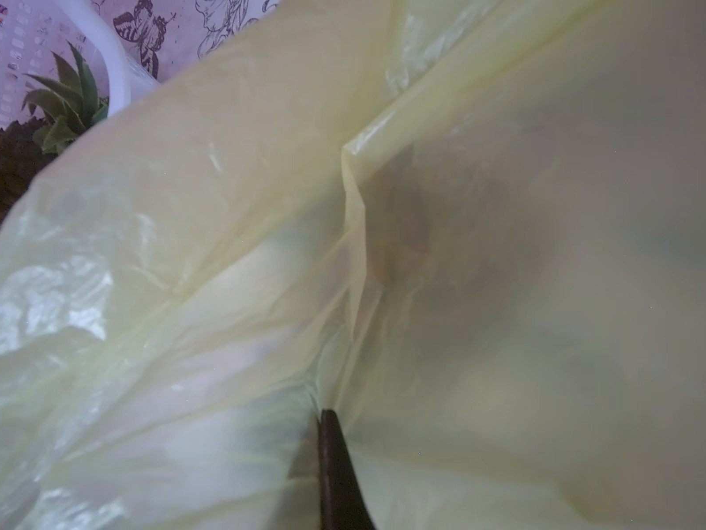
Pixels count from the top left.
camera depth of the spot at (x=233, y=19) (cm) = 23.2
measured distance the spot at (x=157, y=66) to the spot at (x=230, y=18) (cm) = 9.4
the spot at (x=230, y=18) vs the spot at (x=294, y=433) closest = spot at (x=294, y=433)
the spot at (x=174, y=17) compared to the spot at (x=282, y=501), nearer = spot at (x=282, y=501)
nearer the camera, the spot at (x=330, y=477) or the spot at (x=157, y=66) = spot at (x=330, y=477)
